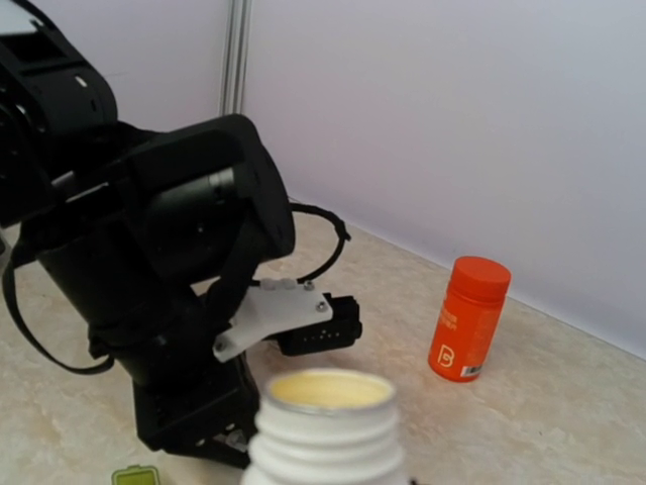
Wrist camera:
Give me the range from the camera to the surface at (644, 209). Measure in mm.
527 mm
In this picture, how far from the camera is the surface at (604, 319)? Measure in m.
0.584 m
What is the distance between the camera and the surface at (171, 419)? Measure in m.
0.261 m
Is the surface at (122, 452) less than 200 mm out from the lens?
no
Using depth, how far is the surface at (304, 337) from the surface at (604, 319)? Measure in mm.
459 mm
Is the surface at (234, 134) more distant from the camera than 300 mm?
no
